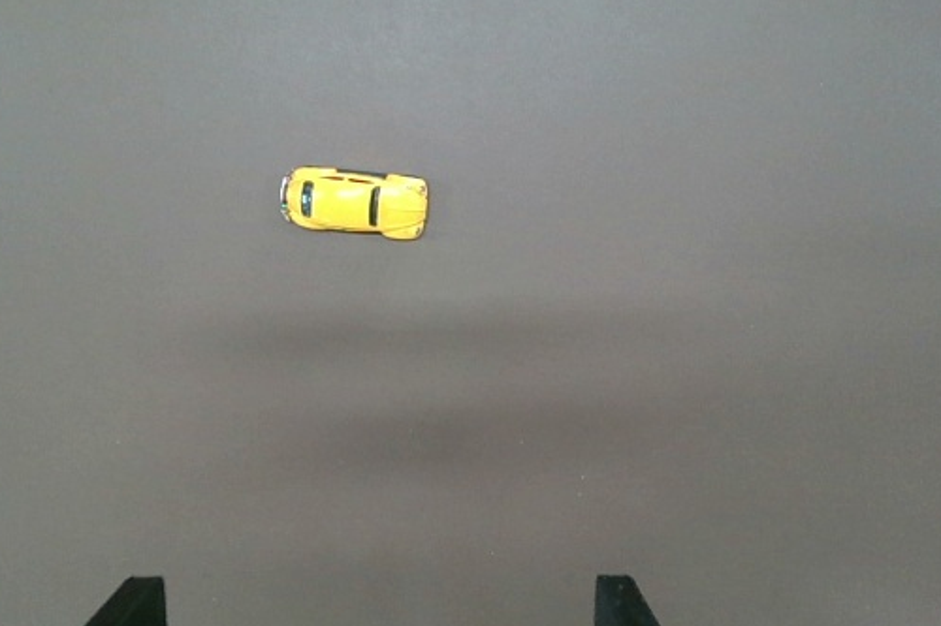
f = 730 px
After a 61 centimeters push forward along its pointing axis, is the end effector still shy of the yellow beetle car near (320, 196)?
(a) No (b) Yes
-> (a) No
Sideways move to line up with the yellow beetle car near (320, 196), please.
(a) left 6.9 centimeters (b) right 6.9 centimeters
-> (a) left 6.9 centimeters
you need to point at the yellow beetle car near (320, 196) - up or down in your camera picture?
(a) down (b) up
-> (b) up
